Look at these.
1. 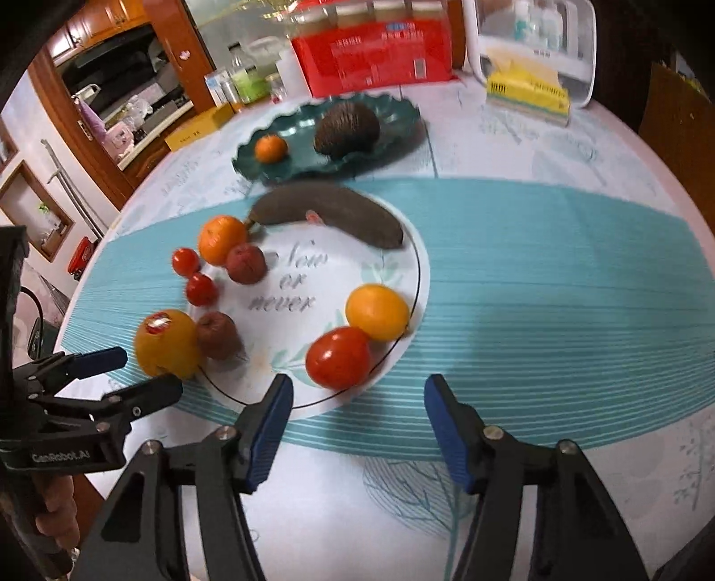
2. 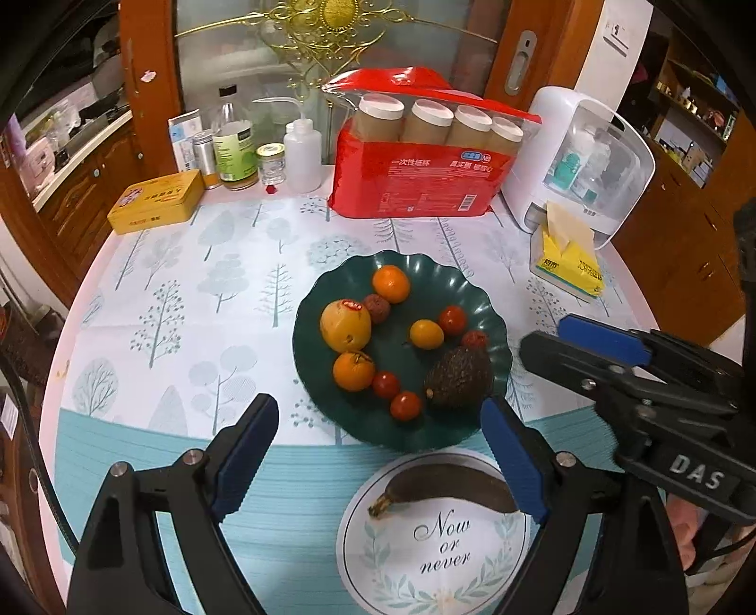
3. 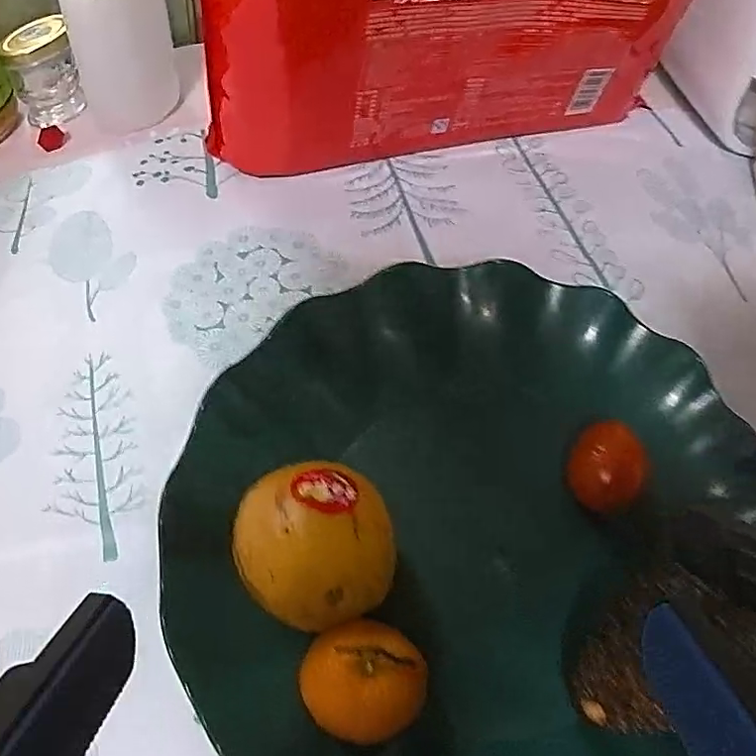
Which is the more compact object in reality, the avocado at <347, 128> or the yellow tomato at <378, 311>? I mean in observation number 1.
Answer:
The yellow tomato
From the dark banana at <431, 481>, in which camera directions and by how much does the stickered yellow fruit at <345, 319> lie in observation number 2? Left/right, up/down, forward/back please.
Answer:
0.08 m to the left, 0.14 m up, 0.05 m forward
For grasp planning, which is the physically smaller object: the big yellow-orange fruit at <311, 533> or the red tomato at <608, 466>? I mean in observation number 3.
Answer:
The red tomato
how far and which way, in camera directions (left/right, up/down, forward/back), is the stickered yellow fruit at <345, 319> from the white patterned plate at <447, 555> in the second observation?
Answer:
0.10 m to the left, 0.23 m up, 0.06 m forward
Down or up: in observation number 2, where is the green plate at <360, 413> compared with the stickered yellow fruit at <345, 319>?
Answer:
Down
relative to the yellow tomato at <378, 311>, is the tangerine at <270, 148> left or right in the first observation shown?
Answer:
Left
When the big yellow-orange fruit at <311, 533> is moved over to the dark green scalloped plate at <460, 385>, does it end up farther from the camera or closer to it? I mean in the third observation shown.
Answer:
Farther
